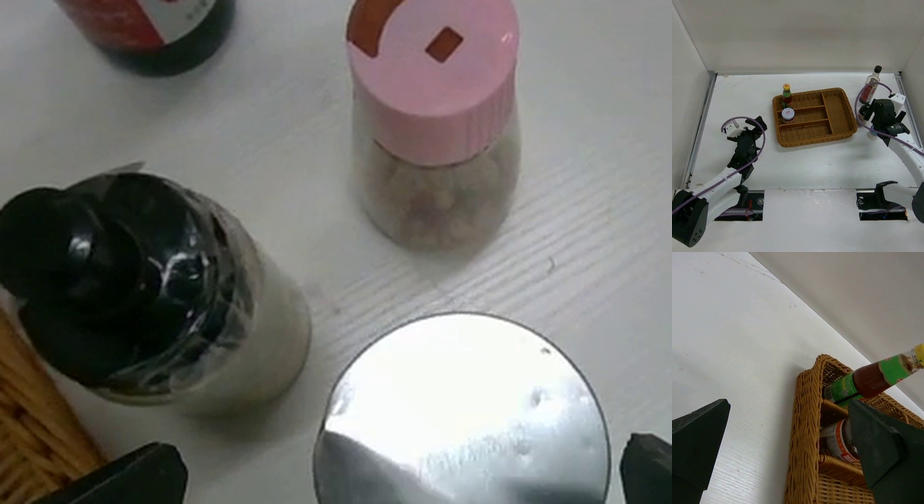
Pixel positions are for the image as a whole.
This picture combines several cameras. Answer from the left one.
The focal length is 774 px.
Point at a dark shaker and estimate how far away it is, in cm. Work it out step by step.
Position in the image: (151, 292)
Edge pixels: (59, 374), (233, 216)
Apparent size = sqrt((233 - 59)^2 + (374 - 216)^2) = 235 px
Real size ≈ 6.1 cm
Depth = focal length * real size / apparent size = 774 * 6.1 / 235 = 20.1 cm
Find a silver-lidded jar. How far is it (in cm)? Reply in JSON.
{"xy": [463, 457], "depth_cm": 14.4}
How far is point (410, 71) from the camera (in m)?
0.203
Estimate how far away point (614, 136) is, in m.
0.312
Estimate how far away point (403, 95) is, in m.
0.202
